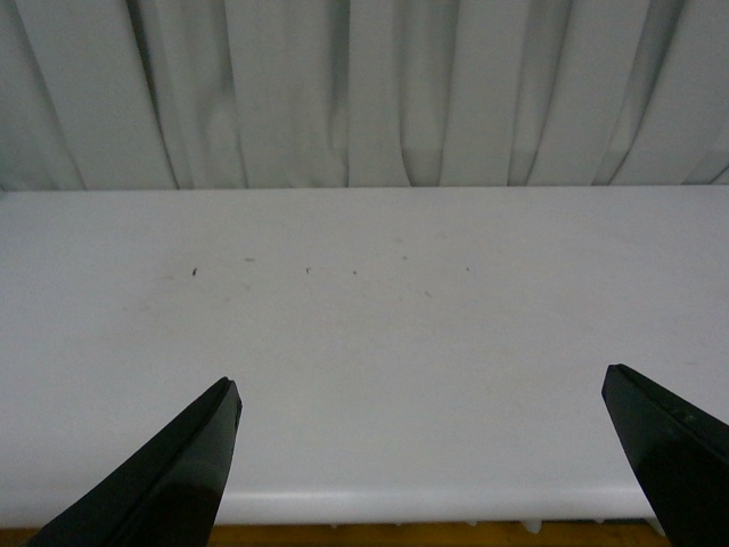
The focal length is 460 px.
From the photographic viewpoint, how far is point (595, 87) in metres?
0.591

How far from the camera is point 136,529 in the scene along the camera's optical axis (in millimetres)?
67

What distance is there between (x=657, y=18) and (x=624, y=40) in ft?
0.151

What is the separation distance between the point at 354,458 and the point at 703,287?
0.451 meters

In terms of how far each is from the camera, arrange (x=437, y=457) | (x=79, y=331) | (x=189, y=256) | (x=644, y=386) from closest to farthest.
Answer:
(x=644, y=386), (x=437, y=457), (x=79, y=331), (x=189, y=256)

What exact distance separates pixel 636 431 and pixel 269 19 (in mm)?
576

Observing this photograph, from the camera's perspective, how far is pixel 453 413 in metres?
0.369

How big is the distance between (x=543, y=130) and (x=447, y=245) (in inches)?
9.06

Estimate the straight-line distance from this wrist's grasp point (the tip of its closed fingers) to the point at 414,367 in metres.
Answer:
0.316

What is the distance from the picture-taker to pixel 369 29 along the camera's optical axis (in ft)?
1.762

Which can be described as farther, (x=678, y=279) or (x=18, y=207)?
(x=18, y=207)

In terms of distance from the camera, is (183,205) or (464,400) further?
(183,205)

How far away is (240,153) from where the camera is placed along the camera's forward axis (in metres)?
0.635

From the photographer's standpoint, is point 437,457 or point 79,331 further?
point 79,331

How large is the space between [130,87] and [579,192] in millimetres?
654

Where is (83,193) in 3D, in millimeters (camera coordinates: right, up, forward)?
(-428, 130, 684)

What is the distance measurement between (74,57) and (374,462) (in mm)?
588

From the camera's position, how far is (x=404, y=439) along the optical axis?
0.351 m

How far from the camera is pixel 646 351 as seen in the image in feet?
1.410

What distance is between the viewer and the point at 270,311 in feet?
1.545

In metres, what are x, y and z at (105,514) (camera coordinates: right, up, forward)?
(-0.037, -0.034, 0.064)

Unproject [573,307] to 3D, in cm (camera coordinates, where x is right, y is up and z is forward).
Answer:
(22.1, -3.0, 48.0)

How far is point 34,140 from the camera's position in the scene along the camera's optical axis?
24.36 inches

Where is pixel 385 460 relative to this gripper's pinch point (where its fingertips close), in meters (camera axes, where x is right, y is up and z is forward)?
(0.008, -0.114, 0.238)

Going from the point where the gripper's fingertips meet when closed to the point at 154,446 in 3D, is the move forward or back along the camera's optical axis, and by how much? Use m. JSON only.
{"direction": "back", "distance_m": 0.023}

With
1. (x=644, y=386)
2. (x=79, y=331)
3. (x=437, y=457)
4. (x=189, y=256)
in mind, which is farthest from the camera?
(x=189, y=256)

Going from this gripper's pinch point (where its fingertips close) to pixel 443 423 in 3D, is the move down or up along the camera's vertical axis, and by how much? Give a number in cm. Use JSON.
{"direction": "down", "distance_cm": 9.3}
